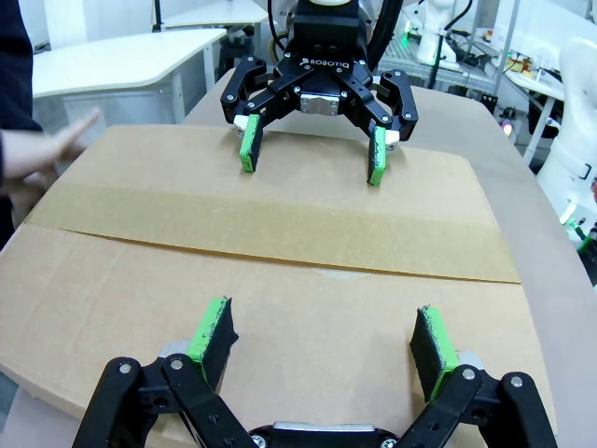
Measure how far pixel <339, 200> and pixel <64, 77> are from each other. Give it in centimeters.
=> 104.5 cm
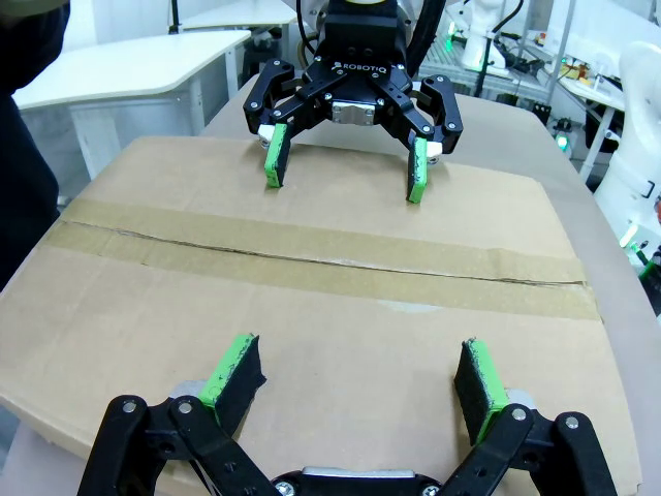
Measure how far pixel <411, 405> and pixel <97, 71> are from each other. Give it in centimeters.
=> 117.1 cm
